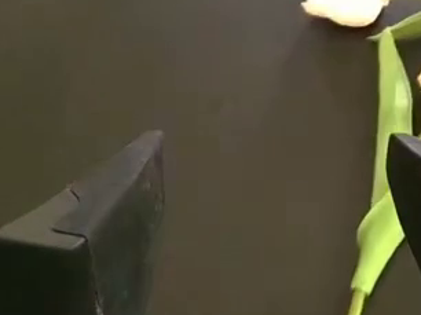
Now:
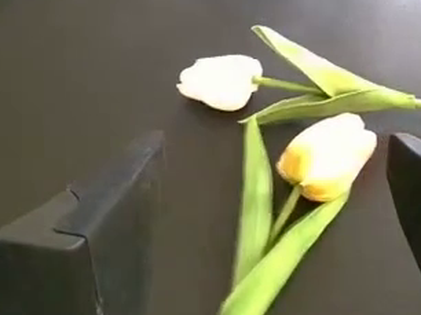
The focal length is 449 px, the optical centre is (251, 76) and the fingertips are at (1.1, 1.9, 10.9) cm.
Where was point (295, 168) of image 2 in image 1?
out of view
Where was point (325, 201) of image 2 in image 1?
out of view
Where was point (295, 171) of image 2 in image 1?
out of view
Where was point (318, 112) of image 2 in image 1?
out of view
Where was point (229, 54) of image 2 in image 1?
out of view
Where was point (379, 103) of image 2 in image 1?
out of view
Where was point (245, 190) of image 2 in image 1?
[381, 108]
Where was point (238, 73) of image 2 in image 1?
out of view
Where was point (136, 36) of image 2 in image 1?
out of view
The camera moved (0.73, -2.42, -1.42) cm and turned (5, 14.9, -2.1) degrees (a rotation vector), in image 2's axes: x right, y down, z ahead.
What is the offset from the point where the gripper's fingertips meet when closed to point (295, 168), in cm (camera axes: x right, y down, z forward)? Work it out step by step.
In image 1: out of view, so can't triangulate
Estimated depth: about 21.5 cm
Right of the camera = (x - centre x) * depth / focal length = (295 - 251) * 21.5 / 449 = 2.1 cm
Down from the camera = (y - centre y) * depth / focal length = (168 - 76) * 21.5 / 449 = 4.4 cm
From the fingertips = (right, down, depth) - fingertips = (2.1, 4.4, 21.5) - (1.1, 1.9, 10.9) = (1.0, 2.5, 10.6) cm
Would closing now pinch that exact spot? no
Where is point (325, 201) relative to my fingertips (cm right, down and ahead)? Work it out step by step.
In image 1: out of view, so can't triangulate
Estimated depth: about 22.0 cm
Right of the camera = (x - centre x) * depth / focal length = (325 - 251) * 22.0 / 449 = 3.6 cm
Down from the camera = (y - centre y) * depth / focal length = (201 - 76) * 22.0 / 449 = 6.1 cm
From the fingertips = (right, down, depth) - fingertips = (3.6, 6.1, 22.0) - (1.1, 1.9, 10.9) = (2.5, 4.2, 11.1) cm
Would closing now pinch that exact spot? no
